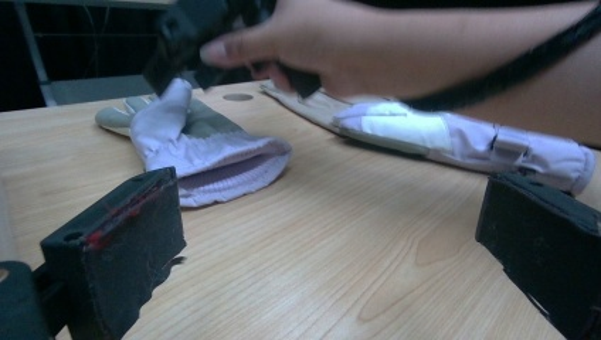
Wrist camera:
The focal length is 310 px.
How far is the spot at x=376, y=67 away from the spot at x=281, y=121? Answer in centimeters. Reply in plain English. Straight-line distance, the spot at x=376, y=67 to the spot at x=281, y=121: 23.8 cm.
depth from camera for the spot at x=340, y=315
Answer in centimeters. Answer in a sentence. Looking through the camera, the spot at x=340, y=315 is about 15.6 cm away.
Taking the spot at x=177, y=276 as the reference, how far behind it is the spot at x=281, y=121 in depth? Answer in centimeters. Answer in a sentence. The distance from the camera to the spot at x=281, y=121 exceeds that to the spot at x=177, y=276 by 24.7 cm.
